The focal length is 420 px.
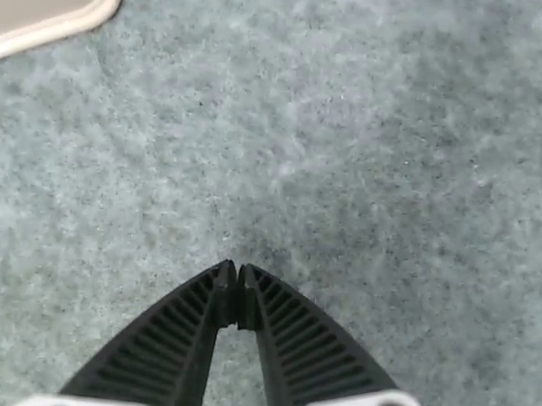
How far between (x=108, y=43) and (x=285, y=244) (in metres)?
0.096

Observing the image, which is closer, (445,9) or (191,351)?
(191,351)

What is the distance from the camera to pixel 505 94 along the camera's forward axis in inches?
5.69

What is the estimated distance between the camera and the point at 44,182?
14.8 cm

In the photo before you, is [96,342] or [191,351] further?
[96,342]

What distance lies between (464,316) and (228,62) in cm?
11.7

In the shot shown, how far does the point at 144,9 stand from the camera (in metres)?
0.152

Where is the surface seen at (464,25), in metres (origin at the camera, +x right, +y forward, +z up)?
(0.067, 0.147, 0.061)

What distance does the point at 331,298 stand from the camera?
140 millimetres

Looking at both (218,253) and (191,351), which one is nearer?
(191,351)

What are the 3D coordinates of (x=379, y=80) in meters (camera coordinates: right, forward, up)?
(0.037, 0.146, 0.042)

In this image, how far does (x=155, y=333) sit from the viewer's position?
0.096m

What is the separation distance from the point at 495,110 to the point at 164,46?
11.6 centimetres

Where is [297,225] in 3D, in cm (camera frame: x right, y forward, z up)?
(0.9, 14.2, -0.8)

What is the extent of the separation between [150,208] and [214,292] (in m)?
0.046

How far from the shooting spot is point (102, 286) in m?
0.143

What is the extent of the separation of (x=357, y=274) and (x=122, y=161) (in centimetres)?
9.0

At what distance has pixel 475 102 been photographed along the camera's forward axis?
145mm

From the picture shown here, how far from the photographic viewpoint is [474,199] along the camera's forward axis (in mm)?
142

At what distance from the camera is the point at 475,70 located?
146mm

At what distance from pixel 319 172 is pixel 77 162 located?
8.6 cm
